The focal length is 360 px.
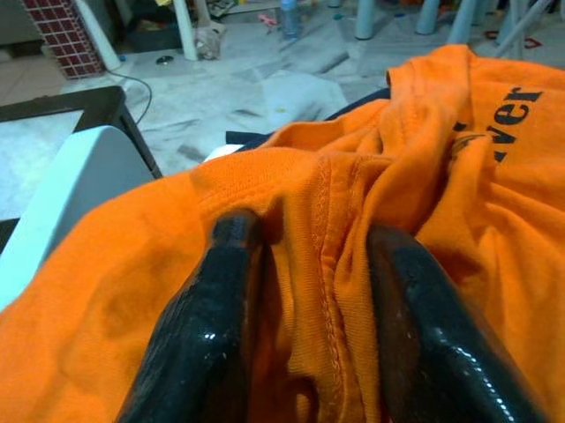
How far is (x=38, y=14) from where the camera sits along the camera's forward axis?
145.2cm

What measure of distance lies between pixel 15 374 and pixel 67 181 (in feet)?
0.528

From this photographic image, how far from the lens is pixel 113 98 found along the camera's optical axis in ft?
2.348

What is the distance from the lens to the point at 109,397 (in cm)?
8.3

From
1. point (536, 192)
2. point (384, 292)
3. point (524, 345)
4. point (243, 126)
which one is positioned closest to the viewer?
point (384, 292)

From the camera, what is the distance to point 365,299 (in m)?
0.080

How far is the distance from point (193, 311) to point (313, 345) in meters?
0.032

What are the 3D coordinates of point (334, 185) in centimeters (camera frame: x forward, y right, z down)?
(9.2, 1.2, -0.7)

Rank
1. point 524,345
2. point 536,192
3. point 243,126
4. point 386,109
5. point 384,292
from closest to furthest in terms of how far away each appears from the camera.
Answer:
point 384,292, point 524,345, point 536,192, point 386,109, point 243,126

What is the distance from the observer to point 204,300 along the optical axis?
6.2cm

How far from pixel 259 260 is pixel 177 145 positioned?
1255 millimetres

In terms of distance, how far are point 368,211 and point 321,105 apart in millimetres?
1337

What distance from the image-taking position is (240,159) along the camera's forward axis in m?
0.107

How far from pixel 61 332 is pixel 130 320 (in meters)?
0.021

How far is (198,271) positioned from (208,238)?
0.045 ft

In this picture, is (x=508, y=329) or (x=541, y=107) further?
(x=541, y=107)

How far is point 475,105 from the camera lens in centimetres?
17.5

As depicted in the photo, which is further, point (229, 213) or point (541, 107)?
point (541, 107)

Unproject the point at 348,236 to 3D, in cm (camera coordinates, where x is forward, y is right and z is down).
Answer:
(9.0, 1.6, 0.6)

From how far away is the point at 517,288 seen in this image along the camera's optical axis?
0.105 meters

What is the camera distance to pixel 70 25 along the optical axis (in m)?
1.495

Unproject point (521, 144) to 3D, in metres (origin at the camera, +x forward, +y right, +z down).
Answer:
(0.148, 0.098, -0.029)

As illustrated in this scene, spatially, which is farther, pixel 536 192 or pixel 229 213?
pixel 536 192
